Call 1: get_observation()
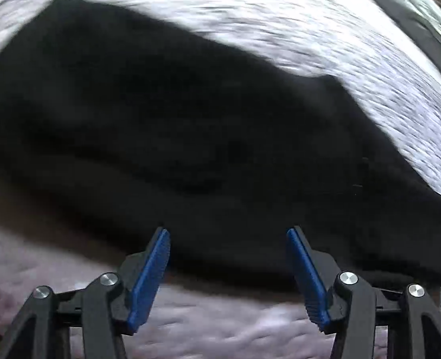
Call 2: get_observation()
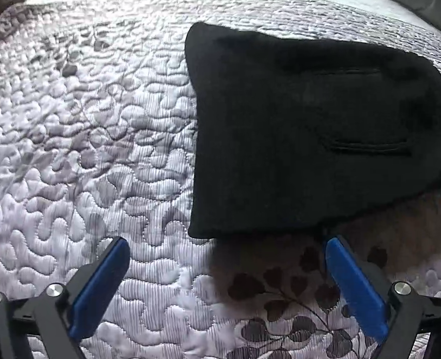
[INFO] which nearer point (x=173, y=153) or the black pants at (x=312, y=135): The black pants at (x=312, y=135).
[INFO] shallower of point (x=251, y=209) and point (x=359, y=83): Point (x=251, y=209).
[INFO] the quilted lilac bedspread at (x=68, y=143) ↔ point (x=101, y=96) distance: 6.5 cm.
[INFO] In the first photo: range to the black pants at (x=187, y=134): 17.6 cm.
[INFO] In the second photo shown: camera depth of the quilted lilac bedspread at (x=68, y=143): 20.6 cm.
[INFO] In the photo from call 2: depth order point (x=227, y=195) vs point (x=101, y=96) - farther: Point (x=101, y=96).
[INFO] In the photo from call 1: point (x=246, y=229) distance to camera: 17.2 cm.
